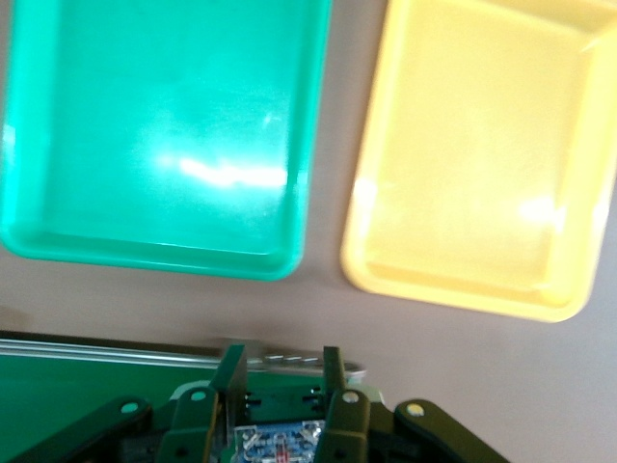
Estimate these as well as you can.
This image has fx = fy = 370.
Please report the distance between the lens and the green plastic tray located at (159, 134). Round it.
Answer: around 34 centimetres
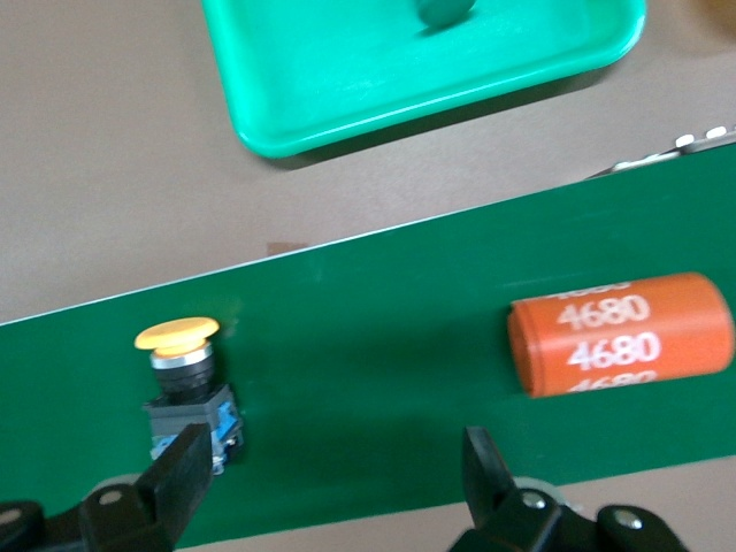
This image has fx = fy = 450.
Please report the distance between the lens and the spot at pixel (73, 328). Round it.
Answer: around 25 centimetres
